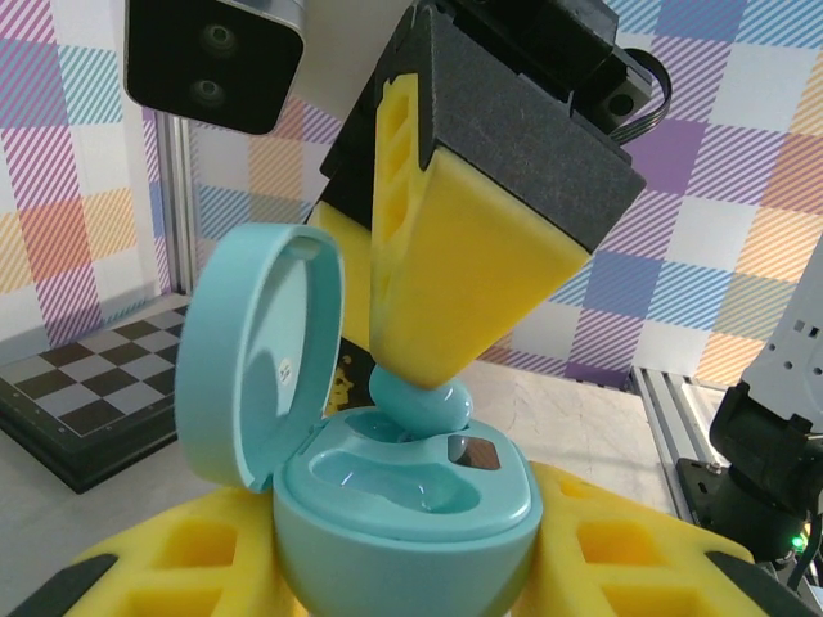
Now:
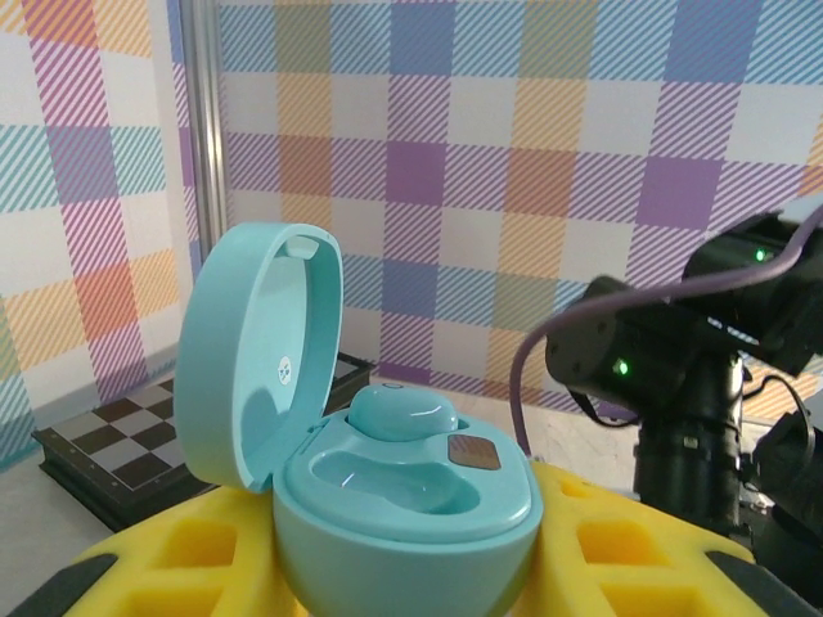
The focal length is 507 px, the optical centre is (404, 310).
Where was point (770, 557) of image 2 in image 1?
[725, 515]
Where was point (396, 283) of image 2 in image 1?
hidden
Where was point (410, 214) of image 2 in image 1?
hidden
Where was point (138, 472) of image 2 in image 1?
[88, 418]
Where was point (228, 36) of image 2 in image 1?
out of view
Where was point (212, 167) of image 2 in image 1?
hidden
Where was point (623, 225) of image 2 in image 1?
hidden
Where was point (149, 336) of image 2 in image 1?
[104, 280]
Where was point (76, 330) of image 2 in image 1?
[21, 269]
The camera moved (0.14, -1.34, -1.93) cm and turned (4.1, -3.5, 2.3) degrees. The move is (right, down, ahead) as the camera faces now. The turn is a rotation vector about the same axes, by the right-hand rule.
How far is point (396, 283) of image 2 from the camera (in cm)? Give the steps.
In image 1: hidden, so can't triangulate
Depth by eye ≈ 79.7 cm
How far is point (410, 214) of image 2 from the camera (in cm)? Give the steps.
In image 1: hidden, so can't triangulate
Depth by eye ≈ 75.7 cm
